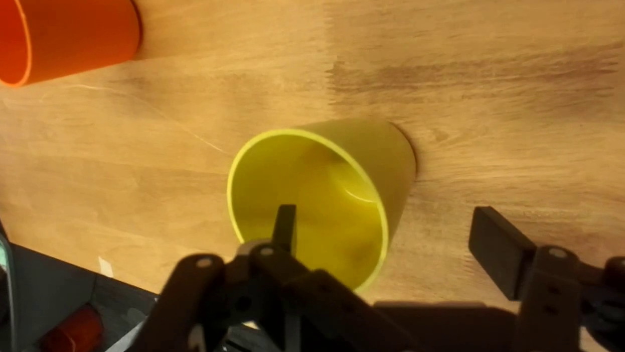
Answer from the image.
Would you say pixel (544, 312) or pixel (480, 142) is farther from the camera?
Options: pixel (544, 312) | pixel (480, 142)
=> pixel (480, 142)
Which lies at a shorter distance from the camera: pixel (249, 218) or pixel (213, 23)?
Options: pixel (213, 23) | pixel (249, 218)
=> pixel (249, 218)
Let me know the depth of pixel (578, 121).
Options: 9.4 inches | 6.5 inches
=> 6.5 inches
